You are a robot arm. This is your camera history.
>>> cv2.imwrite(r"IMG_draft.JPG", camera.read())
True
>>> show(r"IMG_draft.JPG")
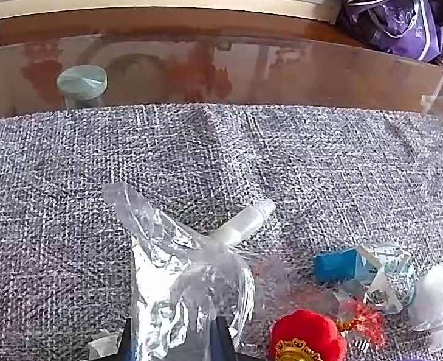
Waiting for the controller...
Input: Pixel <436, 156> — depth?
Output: Close to 30.5 centimeters.
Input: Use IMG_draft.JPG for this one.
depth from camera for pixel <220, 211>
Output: 22.2 centimeters or so.
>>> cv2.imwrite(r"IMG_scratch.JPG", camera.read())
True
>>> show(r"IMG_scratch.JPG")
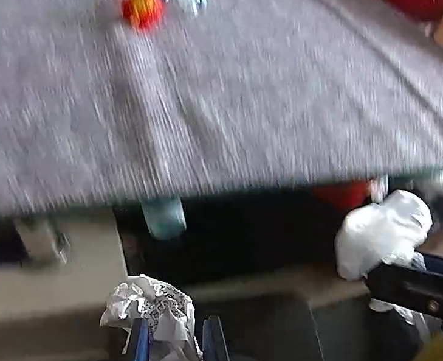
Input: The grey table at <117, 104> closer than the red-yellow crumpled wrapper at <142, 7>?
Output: yes
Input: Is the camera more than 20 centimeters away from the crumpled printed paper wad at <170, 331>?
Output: no
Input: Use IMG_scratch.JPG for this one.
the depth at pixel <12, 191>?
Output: I'd say 17.5 centimeters.
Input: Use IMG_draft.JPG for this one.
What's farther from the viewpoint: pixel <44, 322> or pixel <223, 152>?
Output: Looks like pixel <223, 152>.
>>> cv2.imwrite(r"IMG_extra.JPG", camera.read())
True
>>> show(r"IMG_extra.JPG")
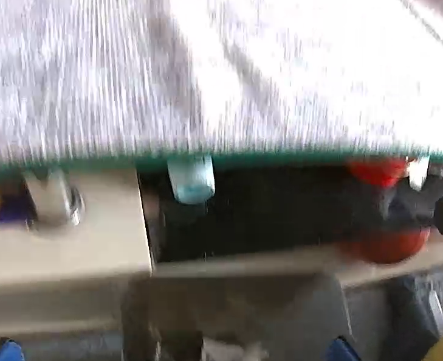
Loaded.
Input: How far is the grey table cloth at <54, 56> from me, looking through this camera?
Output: The depth is 17.7 centimeters.
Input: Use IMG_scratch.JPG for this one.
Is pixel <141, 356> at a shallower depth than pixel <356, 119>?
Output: yes
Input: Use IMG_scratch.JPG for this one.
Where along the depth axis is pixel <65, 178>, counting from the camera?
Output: Roughly 18.8 centimeters.
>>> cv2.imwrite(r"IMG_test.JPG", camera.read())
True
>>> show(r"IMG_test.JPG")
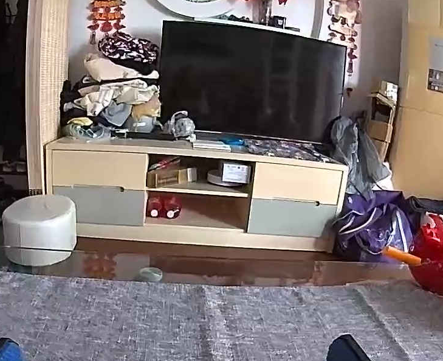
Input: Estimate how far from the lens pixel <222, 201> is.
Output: Roughly 207.7 centimeters from the viewpoint.
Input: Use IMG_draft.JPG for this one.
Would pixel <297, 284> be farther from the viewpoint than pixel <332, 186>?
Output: no
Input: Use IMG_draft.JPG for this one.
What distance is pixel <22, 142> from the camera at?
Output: 23.4 centimeters.
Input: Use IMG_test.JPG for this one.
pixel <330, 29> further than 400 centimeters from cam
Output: no
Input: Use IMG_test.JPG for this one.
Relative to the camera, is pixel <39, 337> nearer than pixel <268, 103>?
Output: yes
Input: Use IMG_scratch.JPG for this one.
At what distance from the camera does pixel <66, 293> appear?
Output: It's roughly 30.7 centimeters from the lens.
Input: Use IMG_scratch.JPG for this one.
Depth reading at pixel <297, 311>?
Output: The camera is 33.8 centimeters from pixel <297, 311>.
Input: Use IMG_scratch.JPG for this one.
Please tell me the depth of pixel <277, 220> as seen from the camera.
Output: Looks like 43.2 centimeters.
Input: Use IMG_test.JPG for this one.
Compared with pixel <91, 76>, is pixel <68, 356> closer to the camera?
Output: yes
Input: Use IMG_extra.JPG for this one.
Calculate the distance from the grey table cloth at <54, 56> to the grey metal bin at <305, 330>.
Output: Estimated: 26.8 centimeters.
